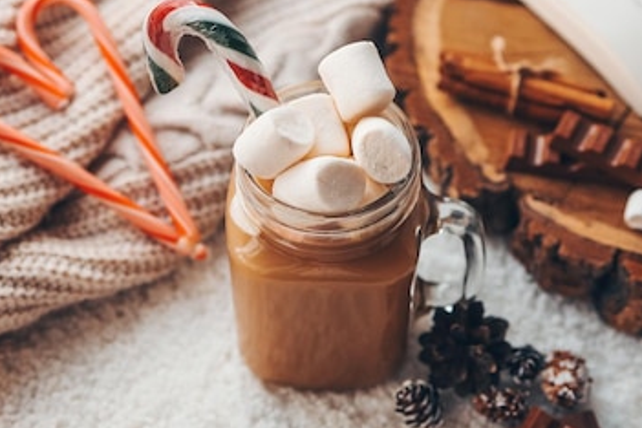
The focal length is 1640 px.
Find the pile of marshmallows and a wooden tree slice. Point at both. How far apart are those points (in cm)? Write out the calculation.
Pile of marshmallows: at (330, 138), depth: about 65.3 cm
Wooden tree slice: at (582, 203), depth: about 75.9 cm
Gap in the image plane: about 11.7 cm
Depth gap = 75.9 - 65.3 = 10.6 cm
Total distance = sqrt(gap in the image plane^2 + depth gap^2) = sqrt(11.7^2 + 10.6^2) = 15.8 cm
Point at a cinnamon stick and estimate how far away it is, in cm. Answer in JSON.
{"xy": [525, 85], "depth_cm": 78.1}
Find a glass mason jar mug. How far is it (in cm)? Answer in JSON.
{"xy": [337, 273], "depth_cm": 67.5}
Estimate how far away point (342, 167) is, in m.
0.64
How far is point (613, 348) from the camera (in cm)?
77.6
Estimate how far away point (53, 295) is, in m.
0.75
